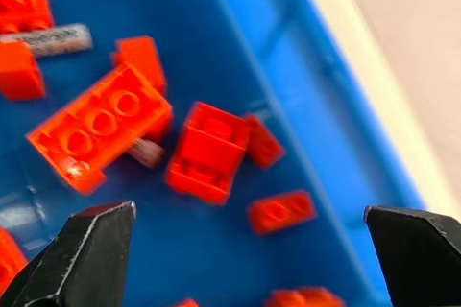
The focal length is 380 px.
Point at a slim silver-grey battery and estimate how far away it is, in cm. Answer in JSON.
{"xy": [68, 38], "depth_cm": 20.3}
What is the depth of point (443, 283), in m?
0.07
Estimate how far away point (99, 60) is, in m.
0.21
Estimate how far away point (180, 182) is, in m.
0.19
